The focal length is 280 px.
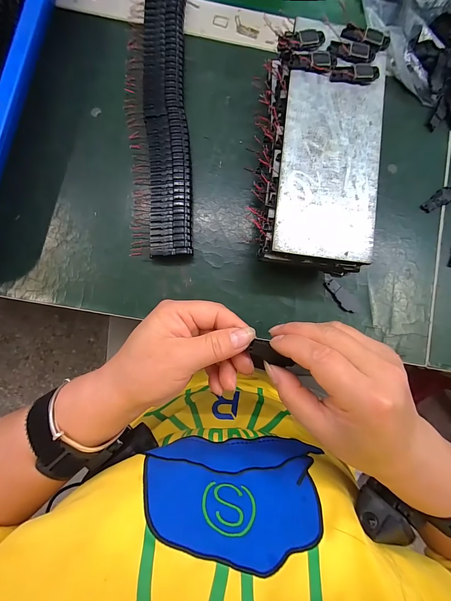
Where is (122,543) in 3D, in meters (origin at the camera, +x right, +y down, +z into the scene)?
(-0.060, 0.143, 0.162)

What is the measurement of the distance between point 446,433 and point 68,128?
1.420m

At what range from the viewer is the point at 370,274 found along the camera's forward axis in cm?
27.6

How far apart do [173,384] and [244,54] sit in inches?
13.08

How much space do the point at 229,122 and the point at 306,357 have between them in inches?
9.66

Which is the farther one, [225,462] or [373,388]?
[225,462]

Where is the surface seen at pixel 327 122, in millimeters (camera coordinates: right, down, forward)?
(83, -144, 224)

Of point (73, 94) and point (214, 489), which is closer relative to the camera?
point (214, 489)

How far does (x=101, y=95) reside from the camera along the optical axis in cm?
27.3

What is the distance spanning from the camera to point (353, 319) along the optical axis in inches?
10.66

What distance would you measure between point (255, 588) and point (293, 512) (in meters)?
0.048

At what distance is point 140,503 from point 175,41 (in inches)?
15.40

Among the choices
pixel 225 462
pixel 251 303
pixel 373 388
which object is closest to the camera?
pixel 373 388

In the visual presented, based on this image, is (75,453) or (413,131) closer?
(75,453)

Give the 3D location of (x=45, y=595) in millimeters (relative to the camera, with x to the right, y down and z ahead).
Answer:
(-92, 150, 141)

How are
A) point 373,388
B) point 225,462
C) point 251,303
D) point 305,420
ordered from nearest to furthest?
point 373,388 → point 305,420 → point 225,462 → point 251,303

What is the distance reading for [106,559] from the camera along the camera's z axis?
15.5cm

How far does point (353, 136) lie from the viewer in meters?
0.224

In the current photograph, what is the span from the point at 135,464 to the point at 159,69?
1.155 feet

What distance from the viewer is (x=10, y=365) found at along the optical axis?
100.0cm

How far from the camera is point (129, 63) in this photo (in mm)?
276

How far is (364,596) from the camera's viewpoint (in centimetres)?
15.8

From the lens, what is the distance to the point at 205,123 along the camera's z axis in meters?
0.279
